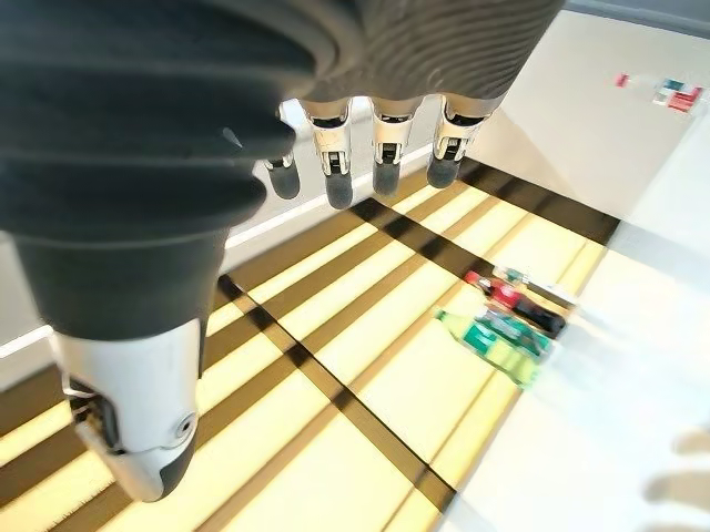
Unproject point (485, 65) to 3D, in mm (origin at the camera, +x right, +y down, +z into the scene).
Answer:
(37, -54, 88)

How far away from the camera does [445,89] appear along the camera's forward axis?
0.096 metres

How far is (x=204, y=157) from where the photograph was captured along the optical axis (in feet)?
0.204

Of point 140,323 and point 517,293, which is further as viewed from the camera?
point 517,293

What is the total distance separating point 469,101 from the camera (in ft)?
0.342

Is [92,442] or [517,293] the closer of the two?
[92,442]

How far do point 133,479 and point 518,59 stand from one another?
0.137 m

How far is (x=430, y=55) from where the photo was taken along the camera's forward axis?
0.083 m

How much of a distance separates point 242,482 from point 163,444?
66.9 cm

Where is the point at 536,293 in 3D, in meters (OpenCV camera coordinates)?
(0.475, 0.026, 0.847)

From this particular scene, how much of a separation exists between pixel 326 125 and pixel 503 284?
0.857 metres

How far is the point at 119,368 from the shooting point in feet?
0.230

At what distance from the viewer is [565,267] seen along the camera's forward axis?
108.2 centimetres

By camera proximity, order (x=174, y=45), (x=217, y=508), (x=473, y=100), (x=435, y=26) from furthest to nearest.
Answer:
(x=217, y=508) > (x=473, y=100) > (x=435, y=26) > (x=174, y=45)

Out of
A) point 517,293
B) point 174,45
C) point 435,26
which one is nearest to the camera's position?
point 174,45

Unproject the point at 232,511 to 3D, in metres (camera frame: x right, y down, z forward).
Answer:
(-0.184, 0.399, 0.615)

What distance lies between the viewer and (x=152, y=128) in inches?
2.18

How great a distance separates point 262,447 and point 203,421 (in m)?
0.131

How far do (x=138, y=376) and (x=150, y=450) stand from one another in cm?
1.9

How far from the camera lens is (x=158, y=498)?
8.6cm

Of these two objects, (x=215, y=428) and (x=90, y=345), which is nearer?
(x=90, y=345)

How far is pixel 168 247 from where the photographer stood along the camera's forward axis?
0.063 meters

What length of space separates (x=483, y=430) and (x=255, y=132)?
0.766m
